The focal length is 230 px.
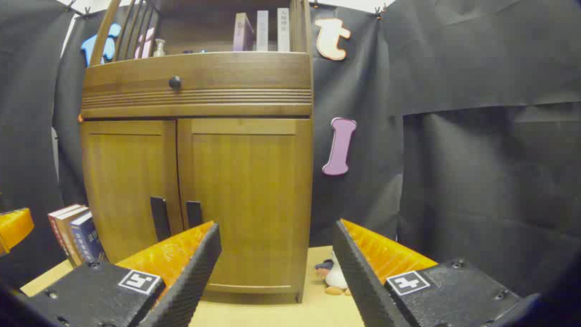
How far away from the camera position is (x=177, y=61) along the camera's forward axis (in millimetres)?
394

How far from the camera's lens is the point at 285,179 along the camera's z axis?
0.459 meters

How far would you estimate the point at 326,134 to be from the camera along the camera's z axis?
40.87 inches

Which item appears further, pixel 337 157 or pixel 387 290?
pixel 337 157

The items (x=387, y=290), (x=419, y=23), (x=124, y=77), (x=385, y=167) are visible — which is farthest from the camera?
(x=385, y=167)

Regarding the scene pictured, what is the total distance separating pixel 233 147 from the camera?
435mm

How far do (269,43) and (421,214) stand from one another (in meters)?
1.032

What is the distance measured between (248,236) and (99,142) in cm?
41.7

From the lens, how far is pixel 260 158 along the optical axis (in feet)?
1.461

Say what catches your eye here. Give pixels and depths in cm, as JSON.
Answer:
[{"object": "penguin plush", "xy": [332, 278], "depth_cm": 61.0}, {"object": "round knob", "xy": [174, 82], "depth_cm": 39.1}, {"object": "wooden shoe cabinet", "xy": [197, 102], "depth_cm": 41.0}]

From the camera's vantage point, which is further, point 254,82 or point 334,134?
point 334,134

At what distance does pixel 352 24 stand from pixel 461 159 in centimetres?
101.2

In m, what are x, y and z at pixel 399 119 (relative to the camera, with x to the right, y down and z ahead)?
(0.602, -0.256, 1.116)

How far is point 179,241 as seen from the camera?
11.9 cm

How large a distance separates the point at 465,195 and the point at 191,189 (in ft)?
2.835

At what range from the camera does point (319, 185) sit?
1045 mm

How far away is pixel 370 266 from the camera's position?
9.9cm

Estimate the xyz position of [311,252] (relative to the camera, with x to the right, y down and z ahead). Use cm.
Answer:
(8.8, 41.3, 85.8)
